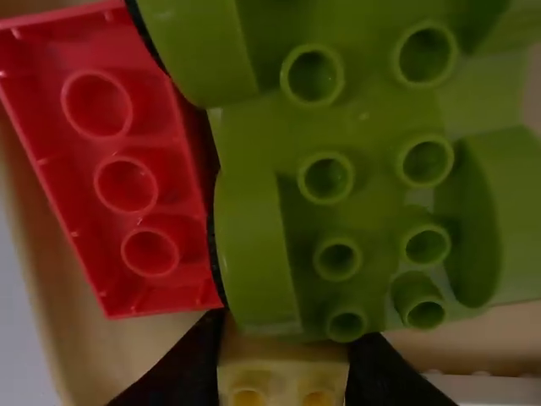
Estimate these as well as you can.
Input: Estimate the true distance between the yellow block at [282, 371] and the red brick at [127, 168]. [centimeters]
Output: I'd say 5.5 cm.
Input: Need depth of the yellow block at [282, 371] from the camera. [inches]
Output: 2.8 in from the camera.
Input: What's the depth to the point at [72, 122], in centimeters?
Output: It's roughly 6.0 cm from the lens.
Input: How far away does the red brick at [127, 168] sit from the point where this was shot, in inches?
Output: 2.7 in from the camera.
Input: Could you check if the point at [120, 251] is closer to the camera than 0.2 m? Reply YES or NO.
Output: YES
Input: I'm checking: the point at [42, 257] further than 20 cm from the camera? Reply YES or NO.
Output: NO
